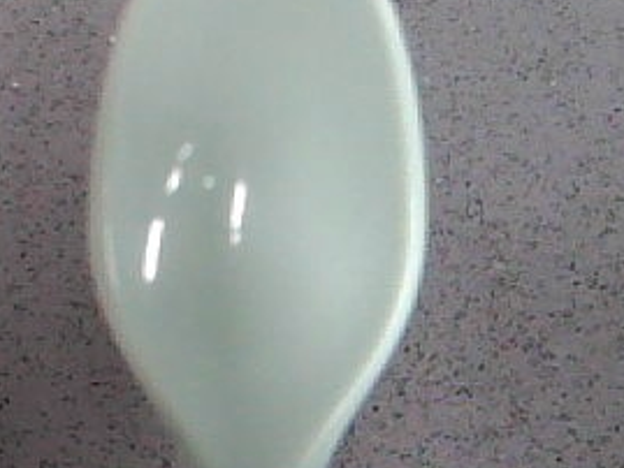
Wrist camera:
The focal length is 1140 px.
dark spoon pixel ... can't see any dark spoon
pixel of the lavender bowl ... no lavender bowl in this image
the spoon at column 265, row 207 or point column 49, row 383 nearer camera ... the spoon at column 265, row 207
